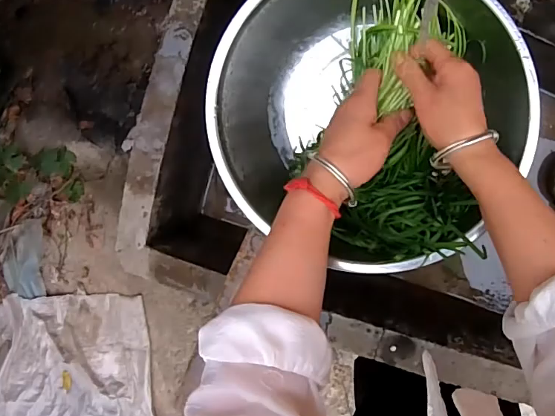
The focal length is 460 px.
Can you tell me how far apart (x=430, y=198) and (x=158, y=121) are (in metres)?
0.39

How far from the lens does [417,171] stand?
19.27 inches

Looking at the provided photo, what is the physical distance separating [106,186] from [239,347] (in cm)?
113.2

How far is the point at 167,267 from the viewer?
2.191 ft

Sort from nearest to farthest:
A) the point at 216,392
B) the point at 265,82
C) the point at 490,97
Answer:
the point at 216,392 < the point at 490,97 < the point at 265,82

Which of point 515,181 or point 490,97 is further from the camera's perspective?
point 490,97

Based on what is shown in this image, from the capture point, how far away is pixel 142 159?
64.7 cm

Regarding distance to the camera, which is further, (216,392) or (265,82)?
(265,82)

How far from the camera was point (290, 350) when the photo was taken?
33.3 centimetres

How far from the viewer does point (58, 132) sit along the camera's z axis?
130.0 centimetres

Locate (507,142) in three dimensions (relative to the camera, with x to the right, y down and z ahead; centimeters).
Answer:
(25.4, -7.8, 46.3)

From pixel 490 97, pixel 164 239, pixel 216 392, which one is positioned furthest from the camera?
pixel 164 239

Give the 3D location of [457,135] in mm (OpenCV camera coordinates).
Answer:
(146, -62, 352)

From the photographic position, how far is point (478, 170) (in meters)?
0.35

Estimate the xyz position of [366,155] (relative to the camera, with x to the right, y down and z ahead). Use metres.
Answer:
(0.074, -0.045, 0.379)

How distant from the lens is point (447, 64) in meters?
0.36

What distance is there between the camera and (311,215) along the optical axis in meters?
0.37

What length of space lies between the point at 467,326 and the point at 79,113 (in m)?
1.26

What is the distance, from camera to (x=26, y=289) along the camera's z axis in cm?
137.9

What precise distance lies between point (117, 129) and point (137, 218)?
2.403ft

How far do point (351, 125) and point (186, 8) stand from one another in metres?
0.36

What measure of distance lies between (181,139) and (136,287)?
0.82 meters
